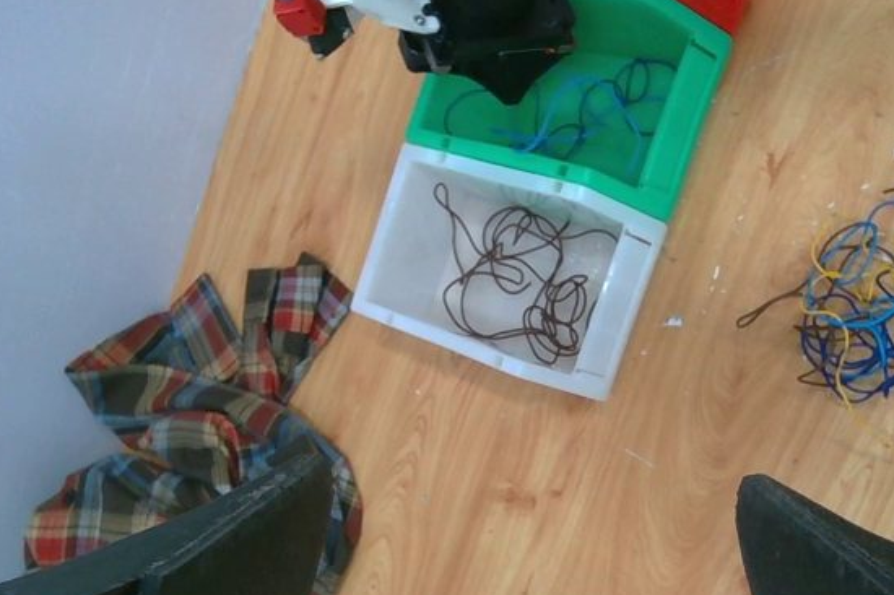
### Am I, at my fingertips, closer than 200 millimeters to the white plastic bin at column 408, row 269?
no

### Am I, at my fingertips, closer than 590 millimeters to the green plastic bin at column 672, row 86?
yes

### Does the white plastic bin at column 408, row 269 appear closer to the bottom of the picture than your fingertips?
no

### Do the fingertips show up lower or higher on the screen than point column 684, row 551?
higher

